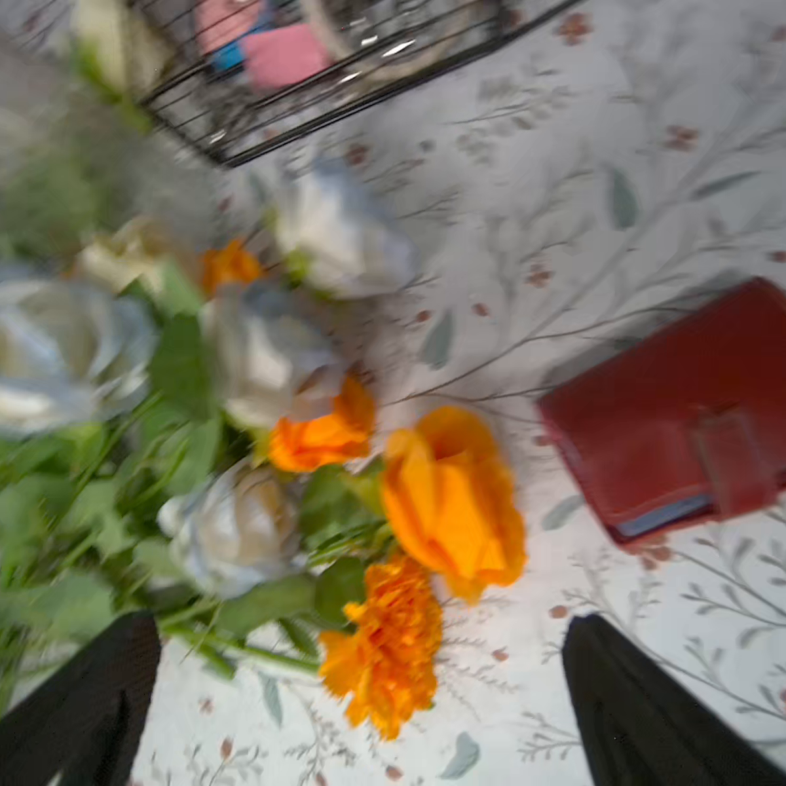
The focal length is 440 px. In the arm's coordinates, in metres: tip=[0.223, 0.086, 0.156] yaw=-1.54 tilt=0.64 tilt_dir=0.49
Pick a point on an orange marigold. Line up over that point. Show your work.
Orange marigold: pixel (377, 664)
Spot straight below the gripper: (438, 538)
Gap right in the image: about -0.030 m
Gap up in the image: about -0.056 m
Image right, in the arm's axes = (cos(yaw), sin(yaw)) = (cos(-1.54), sin(-1.54)) = (0.031, -1.000)
Image up, in the arm's axes = (-sin(yaw), cos(yaw)) = (1.000, 0.031)
Move = gap right * image right + gap up * image up = -0.030 * (0.031, -1.000) + (-0.056) * (1.000, 0.031) = (-0.057, 0.028) m
Target = tip + move = (0.223, 0.086) + (-0.057, 0.028) = (0.166, 0.114) m
Length of the move = sqrt((-0.057)^2 + 0.028^2) = 0.064 m
Lined up already (within 0.02 m)? 0.064 >= 0.02, so no
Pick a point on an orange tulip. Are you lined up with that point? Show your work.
Orange tulip: pixel (447, 489)
Spot straight below the gripper: (438, 538)
Gap right in the image: about 0.005 m
Gap up in the image: about 0.020 m
Image right, in the arm's axes = (cos(yaw), sin(yaw)) = (cos(-1.54), sin(-1.54)) = (0.031, -1.000)
Image up, in the arm's axes = (-sin(yaw), cos(yaw)) = (1.000, 0.031)
Move = gap right * image right + gap up * image up = 0.005 * (0.031, -1.000) + 0.020 * (1.000, 0.031) = (0.020, -0.004) m
Target = tip + move = (0.223, 0.086) + (0.020, -0.004) = (0.243, 0.082) m
Length of the move = sqrt(0.020^2 + (-0.004)^2) = 0.02040 m
Lined up (within 0.02 m)? 0.02040 >= 0.02, so no
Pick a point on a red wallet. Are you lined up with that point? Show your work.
Red wallet: pixel (731, 407)
Spot straight below the gripper: (438, 538)
Gap right in the image: about 0.118 m
Gap up in the image: about 0.052 m
Image right, in the arm's axes = (cos(yaw), sin(yaw)) = (cos(-1.54), sin(-1.54)) = (0.031, -1.000)
Image up, in the arm's axes = (-sin(yaw), cos(yaw)) = (1.000, 0.031)
Move = gap right * image right + gap up * image up = 0.118 * (0.031, -1.000) + 0.052 * (1.000, 0.031) = (0.056, -0.116) m
Target = tip + move = (0.223, 0.086) + (0.056, -0.116) = (0.279, -0.030) m
Length of the move = sqrt(0.056^2 + (-0.116)^2) = 0.129 m
Lined up (within 0.02 m)? 0.129 >= 0.02, so no
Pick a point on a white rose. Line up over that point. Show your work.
White rose: pixel (233, 533)
Spot straight below the gripper: (438, 538)
Gap right in the image: about -0.093 m
Gap up in the image: about -0.003 m
Image right, in the arm's axes = (cos(yaw), sin(yaw)) = (cos(-1.54), sin(-1.54)) = (0.031, -1.000)
Image up, in the arm's axes = (-sin(yaw), cos(yaw)) = (1.000, 0.031)
Move = gap right * image right + gap up * image up = -0.093 * (0.031, -1.000) + (-0.003) * (1.000, 0.031) = (-0.006, 0.093) m
Target = tip + move = (0.223, 0.086) + (-0.006, 0.093) = (0.217, 0.179) m
Length of the move = sqrt((-0.006)^2 + 0.093^2) = 0.093 m
Lined up already (within 0.02 m)? 0.093 >= 0.02, so no
